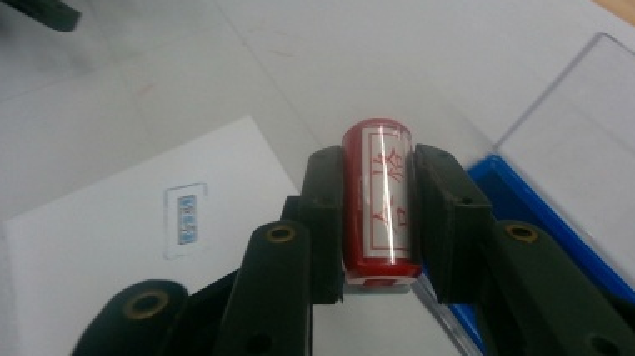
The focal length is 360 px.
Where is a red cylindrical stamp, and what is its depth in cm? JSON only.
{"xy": [382, 265], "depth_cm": 8.4}
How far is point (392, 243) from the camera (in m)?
0.087
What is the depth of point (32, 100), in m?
0.250
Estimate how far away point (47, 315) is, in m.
0.178
